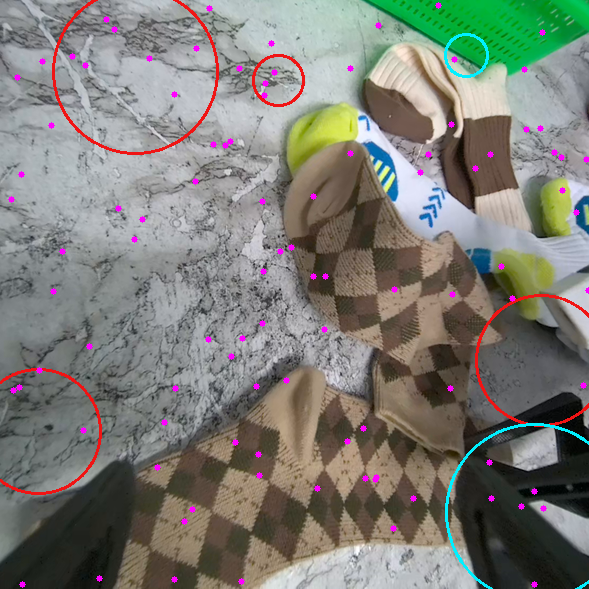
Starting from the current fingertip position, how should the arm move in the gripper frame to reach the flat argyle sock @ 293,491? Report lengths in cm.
0.2 to the right, 9.9 down, 6.2 forward

